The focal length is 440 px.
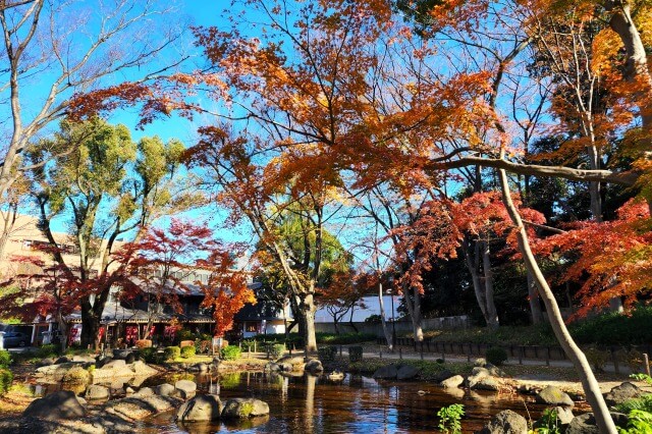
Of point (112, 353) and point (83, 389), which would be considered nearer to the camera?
point (83, 389)

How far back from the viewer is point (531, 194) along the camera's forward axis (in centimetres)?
2458

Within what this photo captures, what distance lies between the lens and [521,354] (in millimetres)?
19422

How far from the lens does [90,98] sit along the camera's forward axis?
10.3m

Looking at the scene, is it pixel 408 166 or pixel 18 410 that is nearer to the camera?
pixel 408 166

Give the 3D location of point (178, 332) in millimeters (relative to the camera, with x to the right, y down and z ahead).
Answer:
(-10763, 8454, 32250)

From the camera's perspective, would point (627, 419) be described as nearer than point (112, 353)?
Yes

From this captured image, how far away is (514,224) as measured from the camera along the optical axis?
677 centimetres

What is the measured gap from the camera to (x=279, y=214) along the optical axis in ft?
70.5

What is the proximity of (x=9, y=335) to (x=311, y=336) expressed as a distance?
1046 inches

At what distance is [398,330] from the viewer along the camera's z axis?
120 ft

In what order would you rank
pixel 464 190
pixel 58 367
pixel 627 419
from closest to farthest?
pixel 627 419
pixel 58 367
pixel 464 190

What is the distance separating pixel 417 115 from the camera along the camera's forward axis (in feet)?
25.6

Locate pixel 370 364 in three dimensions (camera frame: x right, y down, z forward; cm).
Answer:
(217, 722, 2164)

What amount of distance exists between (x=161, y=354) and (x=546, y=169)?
23.1 metres

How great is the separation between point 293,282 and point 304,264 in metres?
3.57

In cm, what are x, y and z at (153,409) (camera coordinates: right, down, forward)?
(-465, 517, 1187)

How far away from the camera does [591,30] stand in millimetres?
16953

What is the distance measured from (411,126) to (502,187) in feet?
6.04

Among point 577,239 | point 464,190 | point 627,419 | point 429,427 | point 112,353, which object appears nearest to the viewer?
point 627,419

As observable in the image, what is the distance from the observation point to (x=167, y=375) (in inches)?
815

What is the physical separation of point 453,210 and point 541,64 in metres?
7.72

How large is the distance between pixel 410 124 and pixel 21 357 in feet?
81.8
